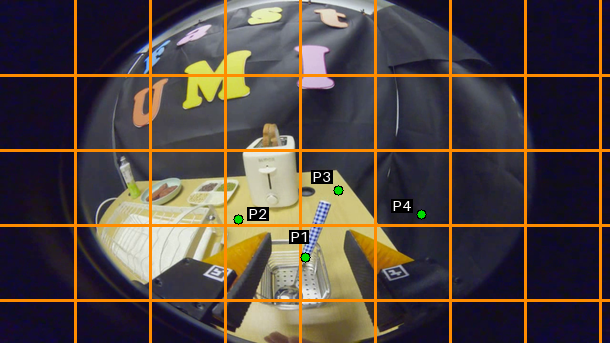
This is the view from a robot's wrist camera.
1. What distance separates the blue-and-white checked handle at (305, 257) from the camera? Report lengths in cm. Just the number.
13.4
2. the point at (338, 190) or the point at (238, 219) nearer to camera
point at (238, 219)
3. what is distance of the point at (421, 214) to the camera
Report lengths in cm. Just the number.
51.8
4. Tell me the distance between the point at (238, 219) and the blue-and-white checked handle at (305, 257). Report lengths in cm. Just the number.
26.8
